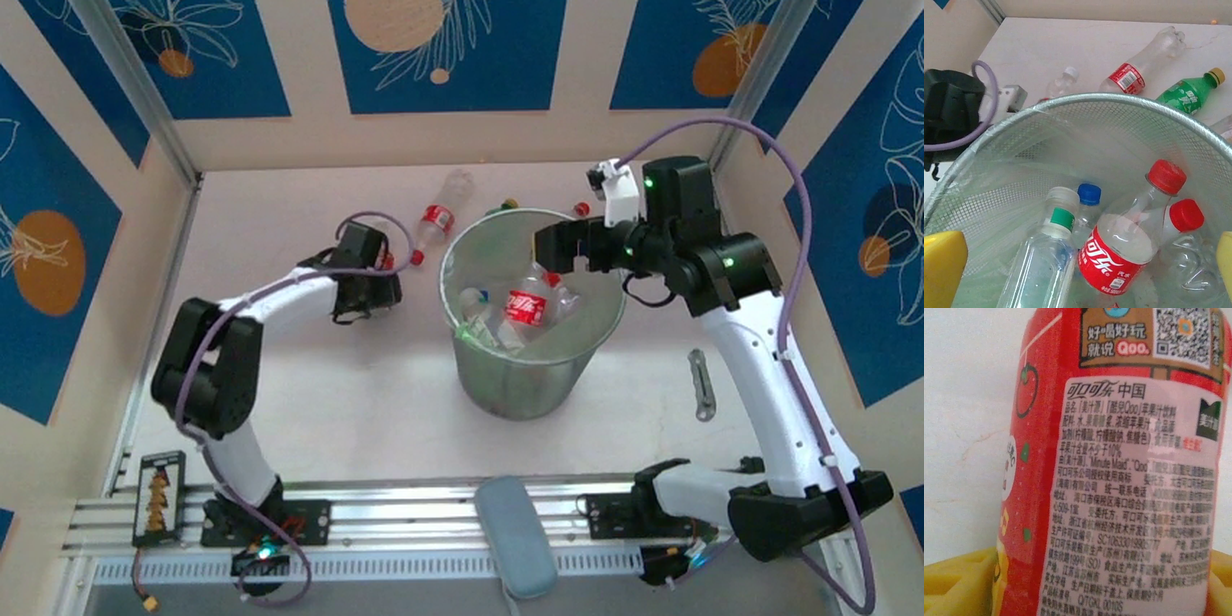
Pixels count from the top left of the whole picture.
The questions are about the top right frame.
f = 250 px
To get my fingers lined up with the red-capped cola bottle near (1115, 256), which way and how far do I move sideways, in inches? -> right by 0.8 inches
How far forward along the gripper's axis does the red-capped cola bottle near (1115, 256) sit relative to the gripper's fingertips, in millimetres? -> 86 millimetres
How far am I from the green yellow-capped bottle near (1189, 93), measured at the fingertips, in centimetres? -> 37.8 centimetres
